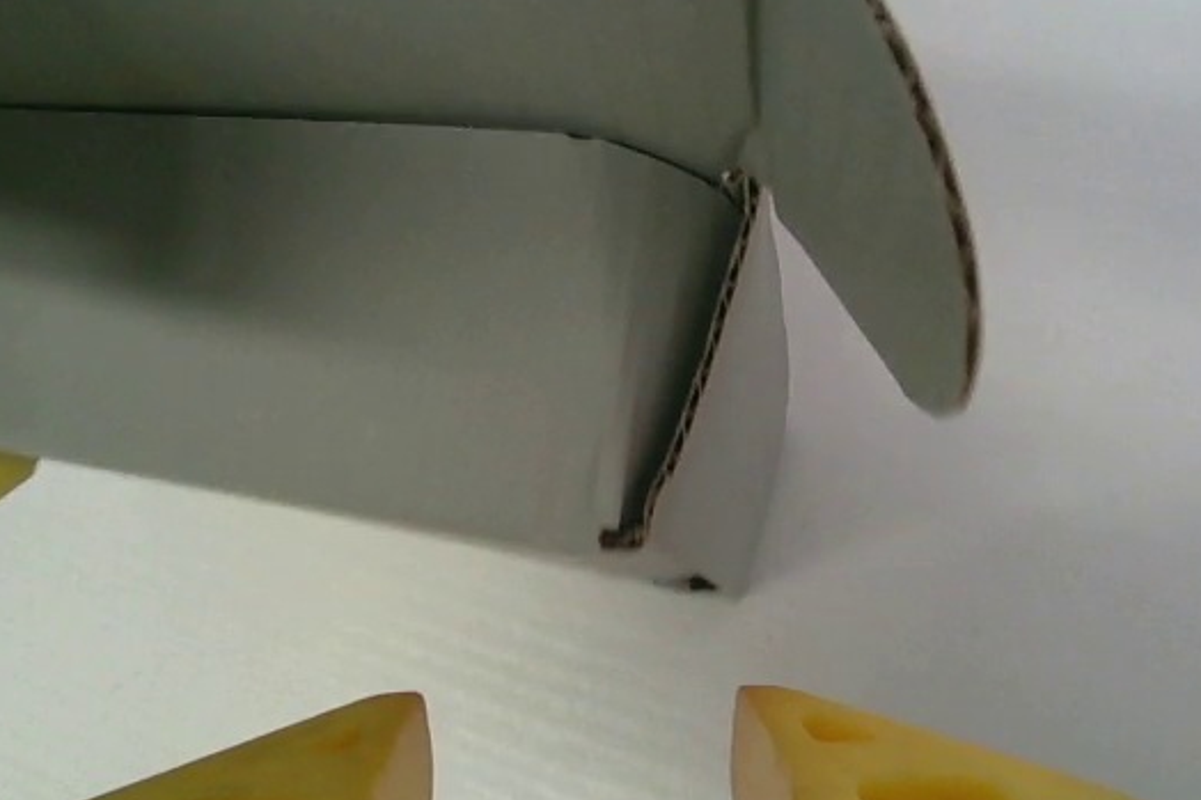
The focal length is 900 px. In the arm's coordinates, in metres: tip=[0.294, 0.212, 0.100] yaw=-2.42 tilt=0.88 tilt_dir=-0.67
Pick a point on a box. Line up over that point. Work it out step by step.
Box: at (285, 223)
Going straight down, the gripper lands at: (671, 752)
Error right in the image ≈ -0.023 m
Error up in the image ≈ 0.047 m
Image right, in the arm's axes = (cos(yaw), sin(yaw)) = (cos(-2.42), sin(-2.42)) = (-0.751, -0.661)
Image up, in the arm's axes = (-sin(yaw), cos(yaw)) = (0.661, -0.751)
Move = error right * image right + error up * image up = -0.023 * (-0.751, -0.661) + 0.047 * (0.661, -0.751) = (0.048, -0.020) m
New position = tip + move = (0.294, 0.212) + (0.048, -0.020) = (0.342, 0.192) m
Length of the move = sqrt(0.048^2 + (-0.020)^2) = 0.052 m
Lined up before moving (within 0.02 m)? 0.052 >= 0.02, so no
